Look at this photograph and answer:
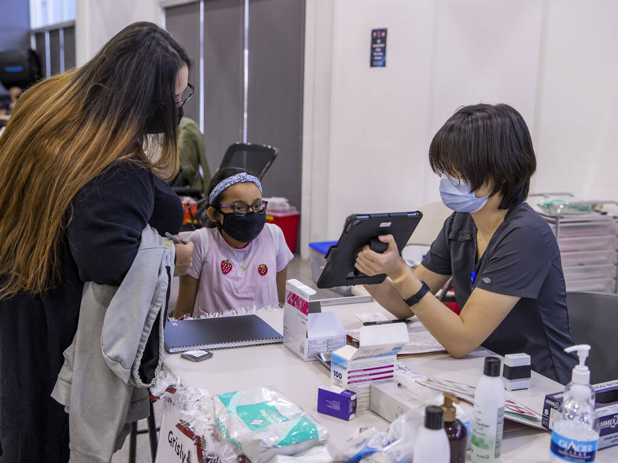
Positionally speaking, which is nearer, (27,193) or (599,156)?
(27,193)

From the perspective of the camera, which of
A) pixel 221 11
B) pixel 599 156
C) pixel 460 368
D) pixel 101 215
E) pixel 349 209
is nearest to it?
pixel 101 215

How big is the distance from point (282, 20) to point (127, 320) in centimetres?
564

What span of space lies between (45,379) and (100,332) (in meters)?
0.21

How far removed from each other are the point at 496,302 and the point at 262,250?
3.57ft

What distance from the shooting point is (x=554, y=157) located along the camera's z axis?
13.5 feet

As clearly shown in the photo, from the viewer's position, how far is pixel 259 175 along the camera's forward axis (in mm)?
4159

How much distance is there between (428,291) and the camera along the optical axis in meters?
1.63

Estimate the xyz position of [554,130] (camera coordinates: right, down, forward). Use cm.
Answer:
(168, -69, 409)

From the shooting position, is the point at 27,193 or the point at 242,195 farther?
the point at 242,195

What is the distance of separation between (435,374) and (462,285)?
17.9 inches

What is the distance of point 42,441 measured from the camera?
149 cm

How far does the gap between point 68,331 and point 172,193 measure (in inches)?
17.4

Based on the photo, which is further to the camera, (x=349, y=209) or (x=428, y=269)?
(x=349, y=209)

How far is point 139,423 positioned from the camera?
2646mm

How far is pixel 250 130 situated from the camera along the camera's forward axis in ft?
23.2

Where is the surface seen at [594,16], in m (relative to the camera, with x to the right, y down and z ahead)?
(1.80, -1.36, 3.79)

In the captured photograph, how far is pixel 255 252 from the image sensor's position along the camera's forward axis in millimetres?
2420

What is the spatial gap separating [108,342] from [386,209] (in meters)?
4.04

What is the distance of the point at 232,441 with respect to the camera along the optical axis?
1.09 meters

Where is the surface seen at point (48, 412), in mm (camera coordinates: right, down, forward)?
(-663, 460, 1480)

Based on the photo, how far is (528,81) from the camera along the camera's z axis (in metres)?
4.25

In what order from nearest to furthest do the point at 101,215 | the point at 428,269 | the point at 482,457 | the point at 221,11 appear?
the point at 482,457 → the point at 101,215 → the point at 428,269 → the point at 221,11
